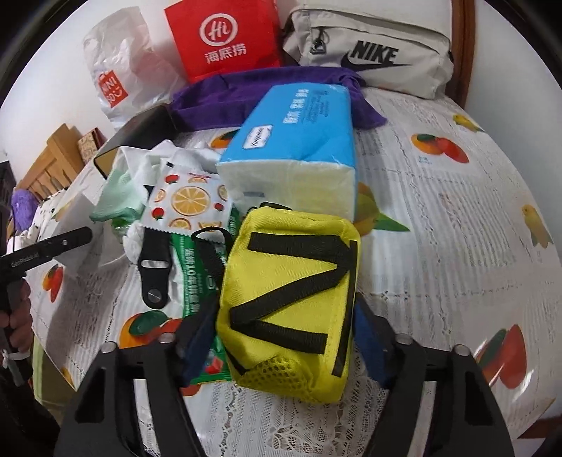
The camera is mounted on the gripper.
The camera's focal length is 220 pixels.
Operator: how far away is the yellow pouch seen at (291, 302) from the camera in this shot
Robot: approximately 95 mm
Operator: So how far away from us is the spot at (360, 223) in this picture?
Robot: approximately 154 mm
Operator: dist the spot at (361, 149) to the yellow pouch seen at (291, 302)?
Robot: approximately 183 mm
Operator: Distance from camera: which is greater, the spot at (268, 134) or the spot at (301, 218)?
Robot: the spot at (268, 134)
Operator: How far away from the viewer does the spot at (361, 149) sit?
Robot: approximately 205 mm
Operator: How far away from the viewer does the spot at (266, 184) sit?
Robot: approximately 136 mm
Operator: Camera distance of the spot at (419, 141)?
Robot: approximately 210 mm
